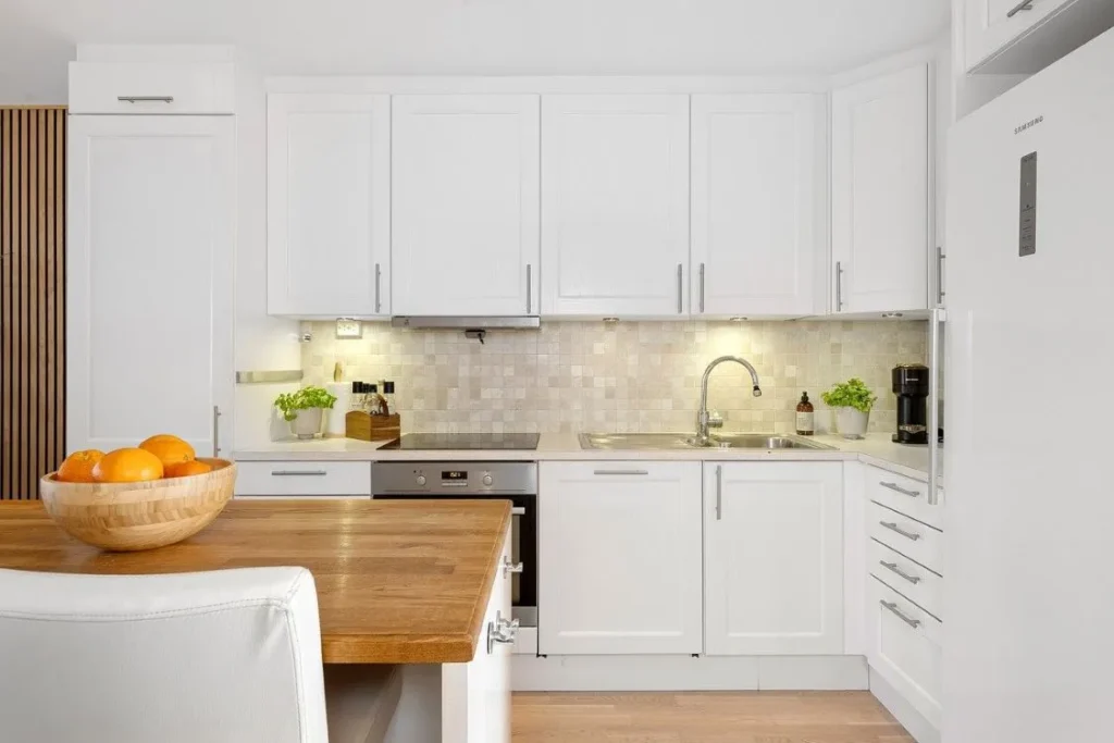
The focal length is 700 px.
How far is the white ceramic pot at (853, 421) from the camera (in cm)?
303.1
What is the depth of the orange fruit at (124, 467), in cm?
109.2
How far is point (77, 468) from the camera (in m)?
1.11
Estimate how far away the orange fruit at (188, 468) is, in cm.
116.8
